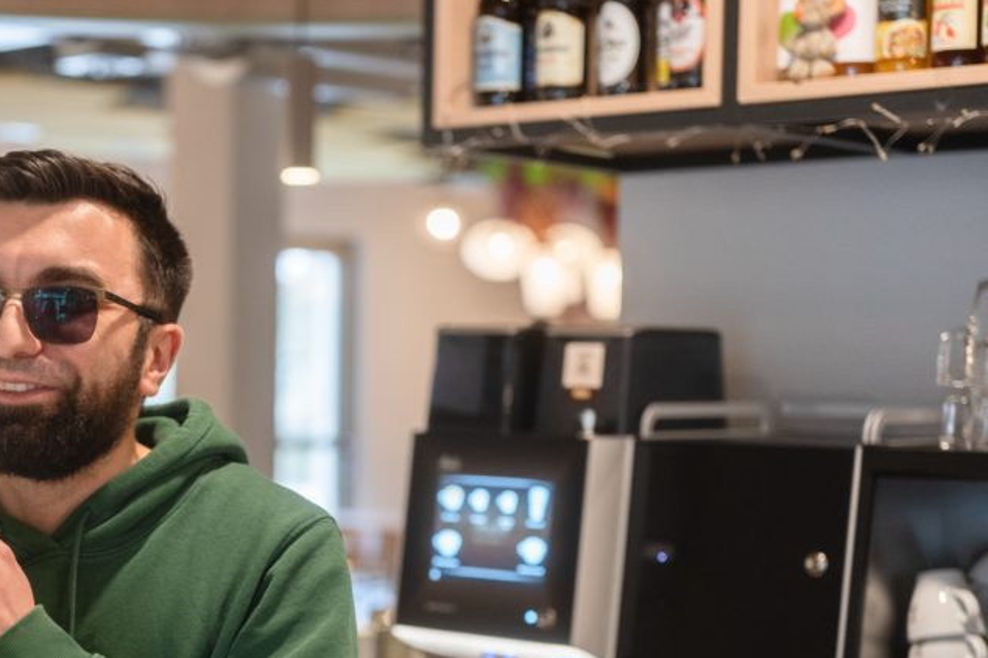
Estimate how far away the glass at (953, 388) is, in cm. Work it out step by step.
Opposite edges: (956, 328), (953, 449)
Real span ≈ 13.7 cm
Span in pixels = sqrt((956 - 953)^2 + (449 - 328)^2) = 121 px
Focal length ≈ 2220 px
Distance from the camera = focal length * real span / span in pixels = 2220 * 13.7 / 121 = 251.4 cm
